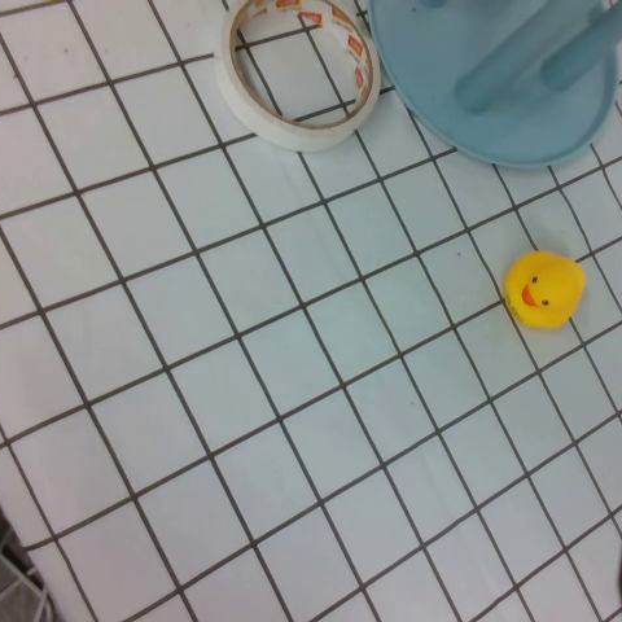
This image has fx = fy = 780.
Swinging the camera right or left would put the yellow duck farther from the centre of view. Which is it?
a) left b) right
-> a
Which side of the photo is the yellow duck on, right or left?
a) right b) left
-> a
